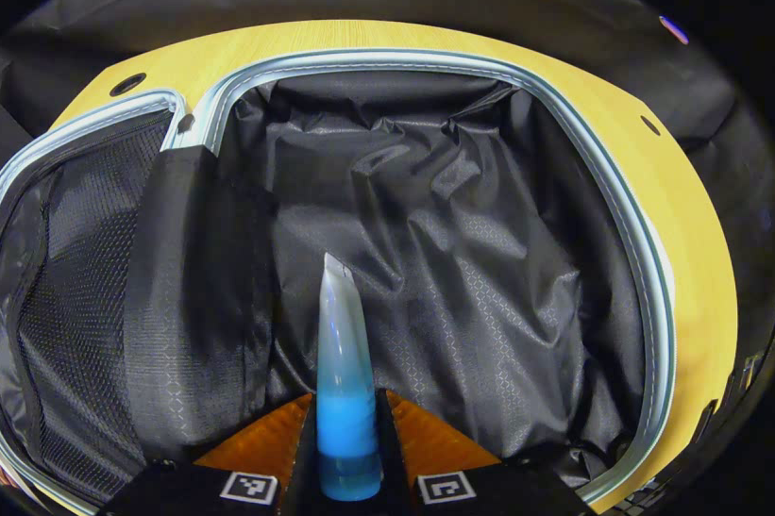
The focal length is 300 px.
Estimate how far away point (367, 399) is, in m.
0.12
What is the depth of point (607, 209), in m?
0.12
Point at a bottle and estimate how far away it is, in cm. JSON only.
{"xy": [350, 461], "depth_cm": 9.9}
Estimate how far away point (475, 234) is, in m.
0.17
